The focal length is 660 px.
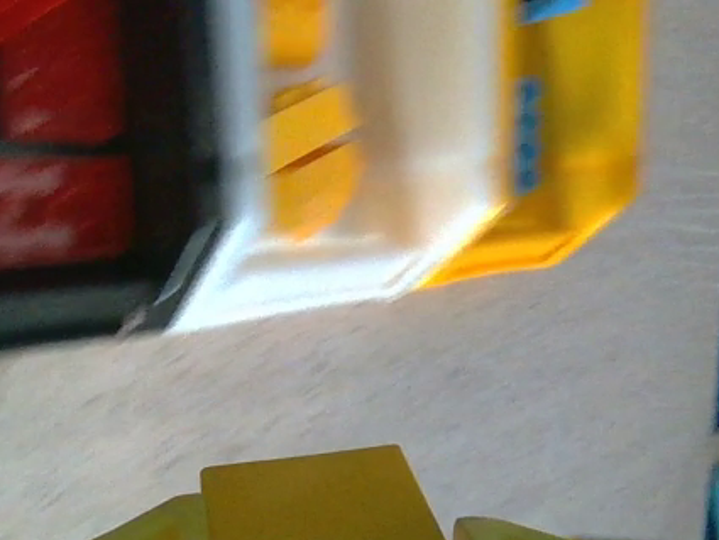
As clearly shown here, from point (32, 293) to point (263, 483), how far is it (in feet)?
0.445

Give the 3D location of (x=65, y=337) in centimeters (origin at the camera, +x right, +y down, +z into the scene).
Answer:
(-9.3, 2.1, 20.3)

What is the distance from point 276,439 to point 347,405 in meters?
0.044

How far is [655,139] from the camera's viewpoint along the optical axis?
1.700 ft

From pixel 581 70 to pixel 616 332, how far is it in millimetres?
234

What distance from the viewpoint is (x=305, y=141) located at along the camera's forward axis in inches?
10.26

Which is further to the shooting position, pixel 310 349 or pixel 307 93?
pixel 310 349

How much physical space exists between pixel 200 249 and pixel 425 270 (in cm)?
11.2

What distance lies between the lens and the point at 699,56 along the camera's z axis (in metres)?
0.554

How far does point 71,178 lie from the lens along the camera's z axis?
0.694ft

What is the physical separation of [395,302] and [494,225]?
0.211ft

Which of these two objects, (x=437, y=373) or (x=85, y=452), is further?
(x=437, y=373)

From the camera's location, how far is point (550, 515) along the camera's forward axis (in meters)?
0.470

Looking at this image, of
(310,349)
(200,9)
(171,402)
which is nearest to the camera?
(200,9)

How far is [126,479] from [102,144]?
0.132 meters

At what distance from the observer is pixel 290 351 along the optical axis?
1.002 feet

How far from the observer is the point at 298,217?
0.874 feet

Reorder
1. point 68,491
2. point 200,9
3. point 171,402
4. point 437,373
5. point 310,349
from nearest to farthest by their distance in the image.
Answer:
point 200,9 → point 68,491 → point 171,402 → point 310,349 → point 437,373

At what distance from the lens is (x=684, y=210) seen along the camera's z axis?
56.4 centimetres

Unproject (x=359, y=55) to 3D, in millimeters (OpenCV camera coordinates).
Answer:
(0, -95, 296)

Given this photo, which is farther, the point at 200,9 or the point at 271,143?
the point at 271,143

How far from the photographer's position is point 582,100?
34.6 cm

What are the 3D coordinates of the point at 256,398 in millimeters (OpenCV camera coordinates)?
(-47, 58, 295)
